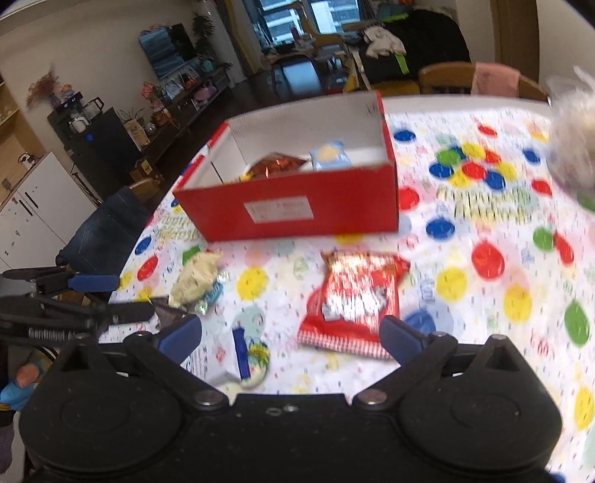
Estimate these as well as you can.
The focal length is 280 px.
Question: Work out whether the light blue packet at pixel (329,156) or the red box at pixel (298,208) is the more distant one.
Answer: That would be the light blue packet.

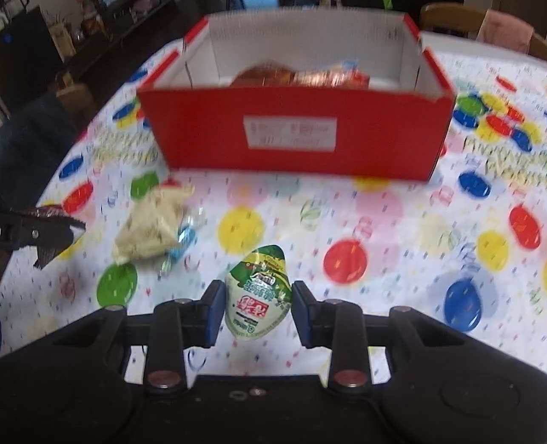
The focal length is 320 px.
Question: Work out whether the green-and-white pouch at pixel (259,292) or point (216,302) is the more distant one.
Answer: That would be the green-and-white pouch at pixel (259,292).

